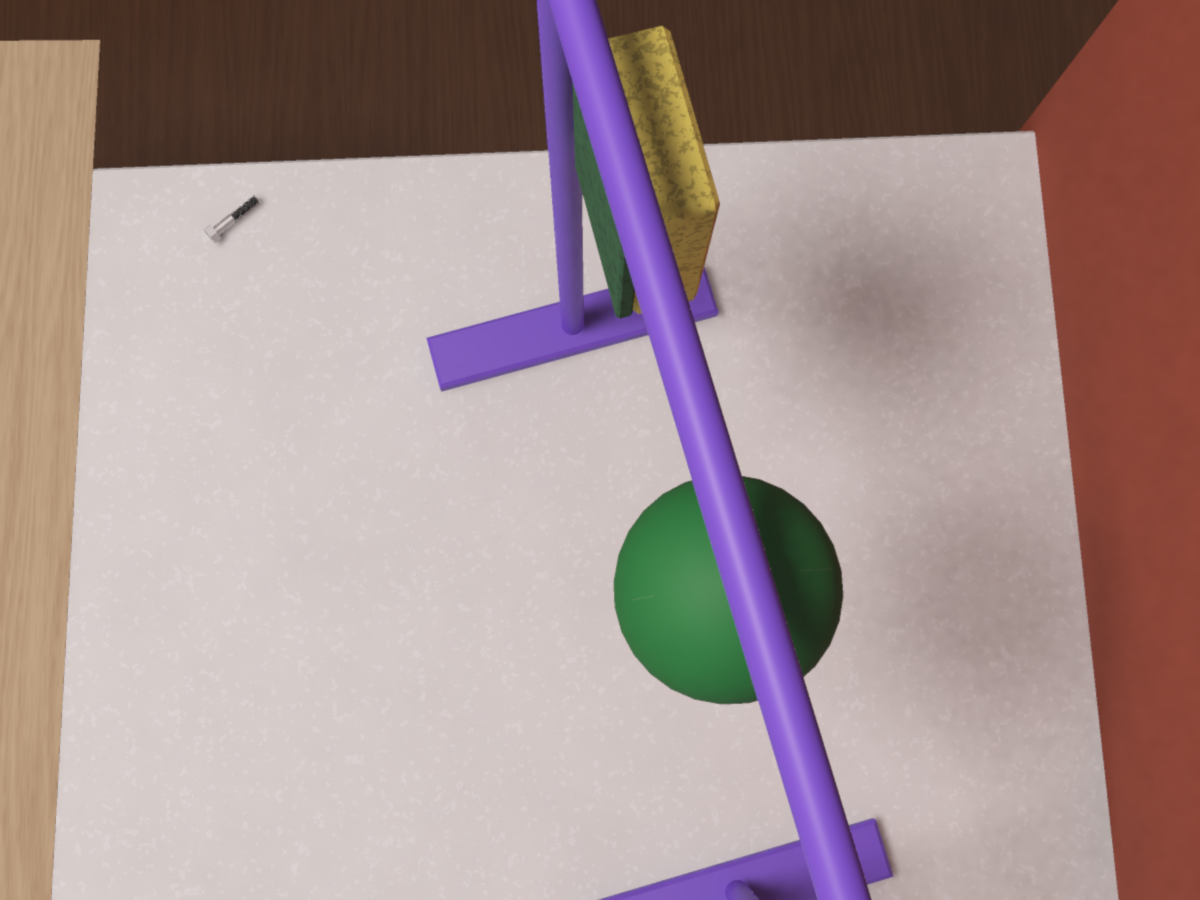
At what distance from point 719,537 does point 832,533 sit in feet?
1.368

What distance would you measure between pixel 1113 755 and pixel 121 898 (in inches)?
20.54

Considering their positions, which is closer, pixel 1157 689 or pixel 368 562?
pixel 1157 689

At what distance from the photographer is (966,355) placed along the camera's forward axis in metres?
0.763

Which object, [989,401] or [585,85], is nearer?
[585,85]

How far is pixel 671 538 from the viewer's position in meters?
0.374

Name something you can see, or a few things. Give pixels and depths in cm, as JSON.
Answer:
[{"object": "ball", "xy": [692, 600], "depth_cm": 36.6}]

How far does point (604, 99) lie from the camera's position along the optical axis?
1.175 feet

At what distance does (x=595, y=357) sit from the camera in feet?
2.496

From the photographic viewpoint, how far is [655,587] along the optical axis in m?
0.372

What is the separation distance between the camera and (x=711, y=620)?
0.365 meters

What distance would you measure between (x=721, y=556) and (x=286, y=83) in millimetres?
1272

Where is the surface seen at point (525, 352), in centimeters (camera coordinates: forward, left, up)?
(74.9, 4.1, 5.4)

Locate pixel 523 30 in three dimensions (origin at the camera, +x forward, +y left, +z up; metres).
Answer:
(1.492, 0.084, 0.460)

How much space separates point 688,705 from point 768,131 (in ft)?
2.948

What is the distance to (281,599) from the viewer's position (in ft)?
2.413

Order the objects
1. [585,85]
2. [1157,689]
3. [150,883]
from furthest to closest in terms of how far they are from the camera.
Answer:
[150,883]
[1157,689]
[585,85]

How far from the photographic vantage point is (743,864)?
0.701 m
